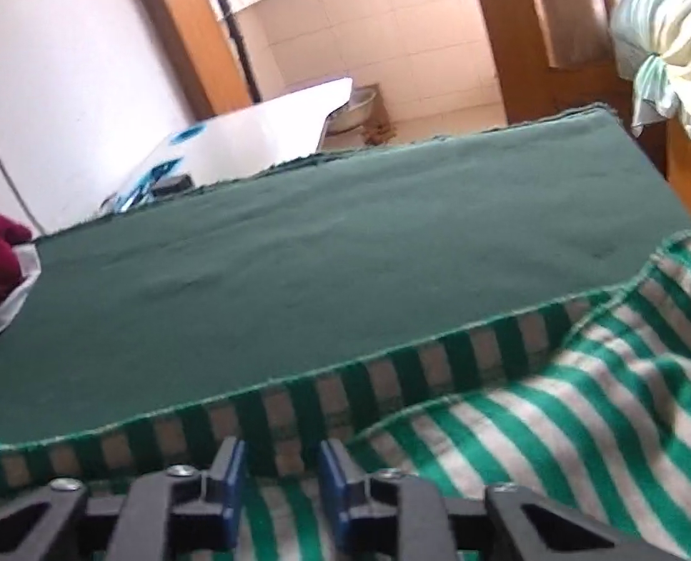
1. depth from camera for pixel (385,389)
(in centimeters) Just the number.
17.9
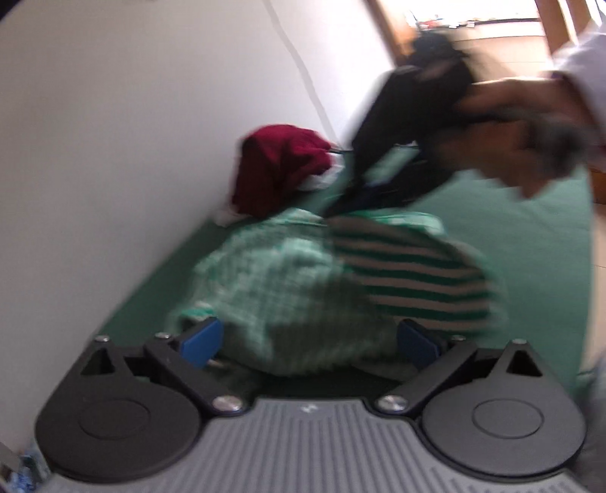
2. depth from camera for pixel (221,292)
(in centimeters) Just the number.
29.0
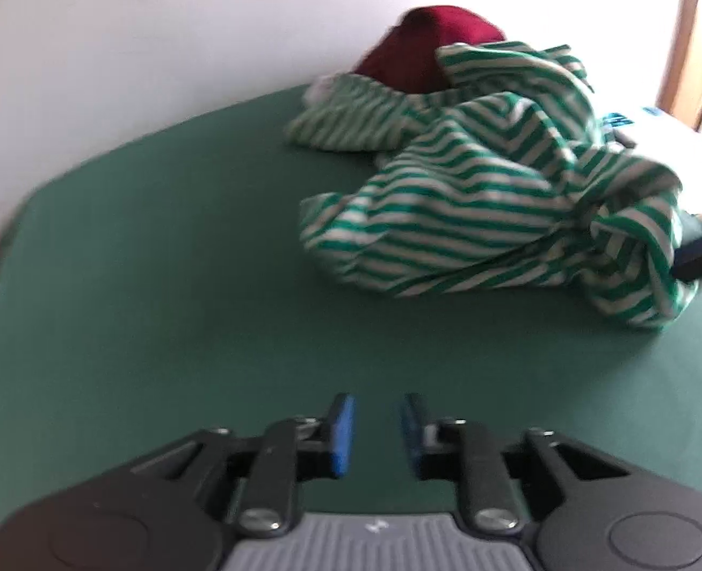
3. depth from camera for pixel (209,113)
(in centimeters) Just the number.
51.1
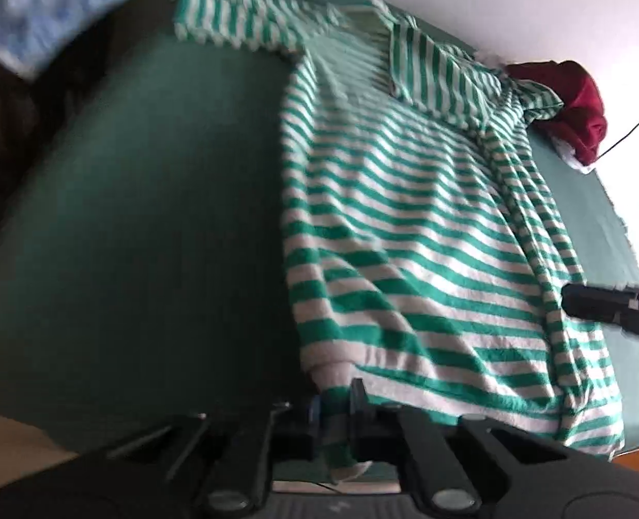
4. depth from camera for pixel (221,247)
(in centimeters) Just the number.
20.7
